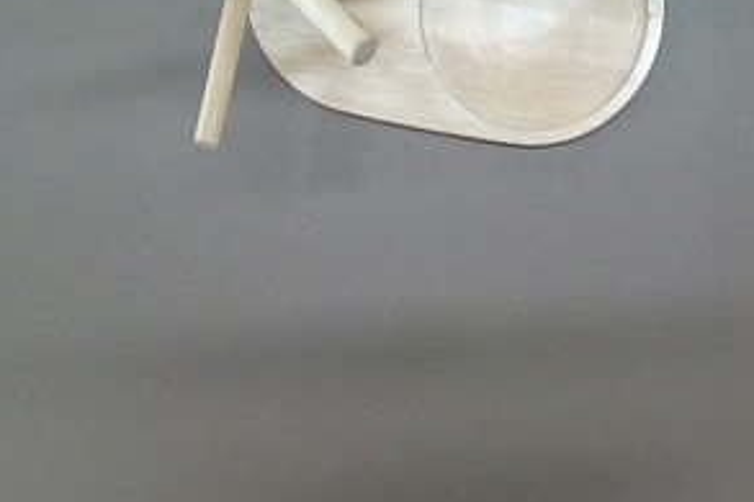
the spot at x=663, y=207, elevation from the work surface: 0 millimeters
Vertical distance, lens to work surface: 557 millimeters
